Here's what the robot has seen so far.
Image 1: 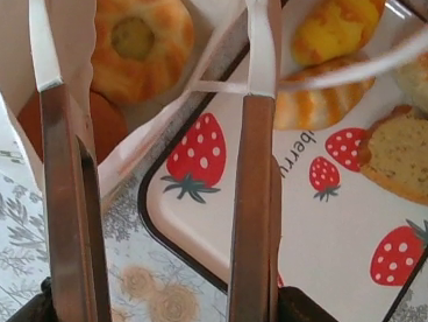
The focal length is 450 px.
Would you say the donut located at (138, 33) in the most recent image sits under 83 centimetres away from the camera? Yes.
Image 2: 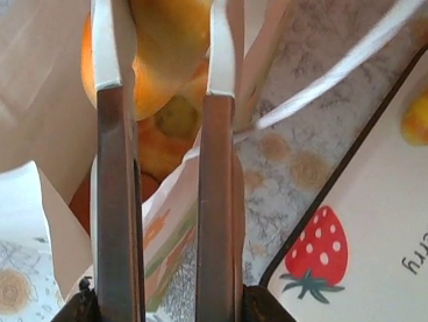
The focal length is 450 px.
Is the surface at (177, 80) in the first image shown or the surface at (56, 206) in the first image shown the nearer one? The surface at (56, 206) in the first image shown.
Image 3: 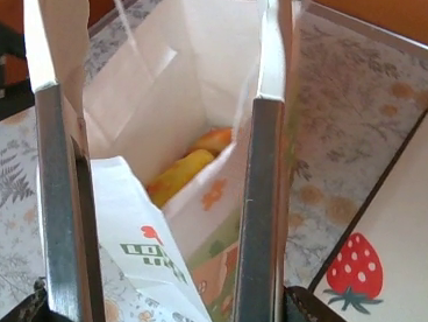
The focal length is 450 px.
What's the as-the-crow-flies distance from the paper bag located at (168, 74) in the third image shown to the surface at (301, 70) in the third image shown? About 30.7 centimetres.
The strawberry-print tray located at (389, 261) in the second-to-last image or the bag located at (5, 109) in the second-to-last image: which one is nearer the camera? The bag.
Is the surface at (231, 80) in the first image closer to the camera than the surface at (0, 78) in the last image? No.
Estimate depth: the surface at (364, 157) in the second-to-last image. About 45.3 centimetres.
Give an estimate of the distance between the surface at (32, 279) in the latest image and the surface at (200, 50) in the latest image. About 34.5 centimetres.
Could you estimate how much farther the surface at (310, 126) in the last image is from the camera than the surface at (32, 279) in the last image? About 8.3 centimetres.
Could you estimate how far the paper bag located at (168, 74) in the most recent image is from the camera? About 42.7 centimetres.
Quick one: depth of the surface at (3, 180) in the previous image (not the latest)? About 17.2 centimetres.
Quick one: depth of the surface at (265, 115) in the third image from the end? About 9.7 centimetres.
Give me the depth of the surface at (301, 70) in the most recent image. About 67.8 centimetres.
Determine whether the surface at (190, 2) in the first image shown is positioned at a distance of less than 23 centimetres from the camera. No.
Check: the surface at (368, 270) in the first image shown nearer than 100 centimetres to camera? Yes.
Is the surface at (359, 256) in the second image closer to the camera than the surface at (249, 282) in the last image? No.
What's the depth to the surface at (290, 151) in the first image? About 46.4 centimetres.
